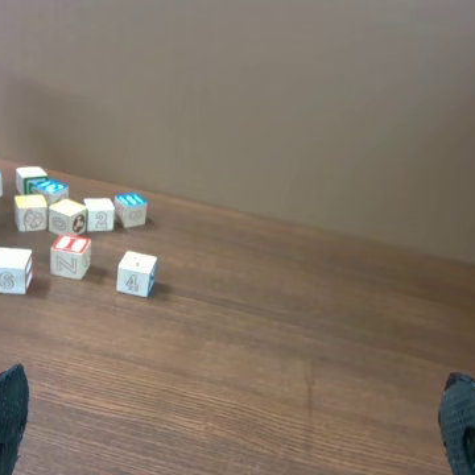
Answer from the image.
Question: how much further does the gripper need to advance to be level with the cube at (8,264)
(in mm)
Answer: 247 millimetres

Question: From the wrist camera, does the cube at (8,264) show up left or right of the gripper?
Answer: left

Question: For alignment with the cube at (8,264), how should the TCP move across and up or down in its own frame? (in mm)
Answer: left: 194 millimetres, down: 101 millimetres

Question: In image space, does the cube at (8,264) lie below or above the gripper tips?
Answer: above

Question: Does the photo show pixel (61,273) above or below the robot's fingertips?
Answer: above

